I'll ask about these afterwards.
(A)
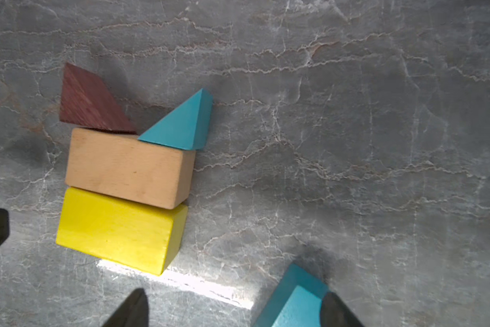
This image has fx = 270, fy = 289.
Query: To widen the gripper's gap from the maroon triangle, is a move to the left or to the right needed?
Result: right
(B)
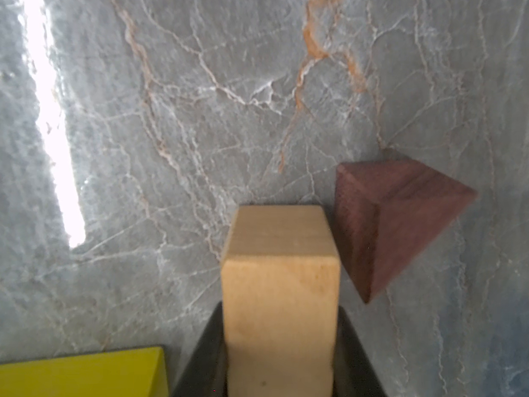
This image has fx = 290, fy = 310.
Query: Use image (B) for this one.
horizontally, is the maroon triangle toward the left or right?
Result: right
